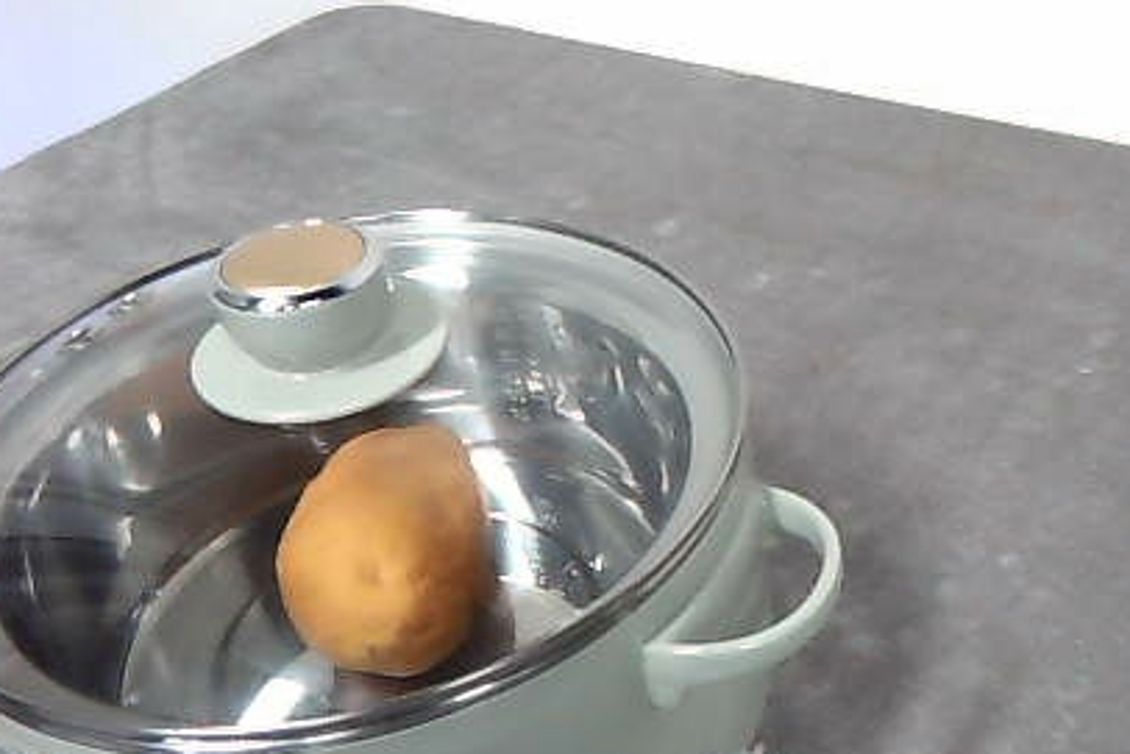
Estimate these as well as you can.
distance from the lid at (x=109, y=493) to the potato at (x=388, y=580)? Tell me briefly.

About 3.9 inches apart.

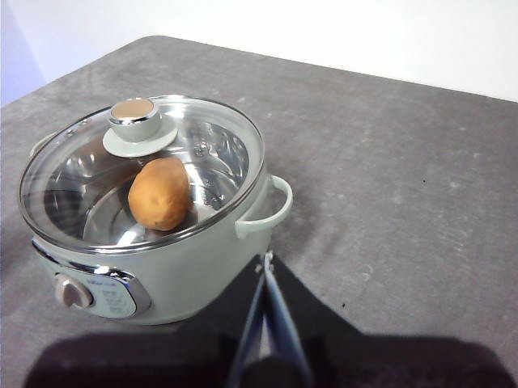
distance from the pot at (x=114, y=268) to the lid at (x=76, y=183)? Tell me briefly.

About 5.7 inches apart.

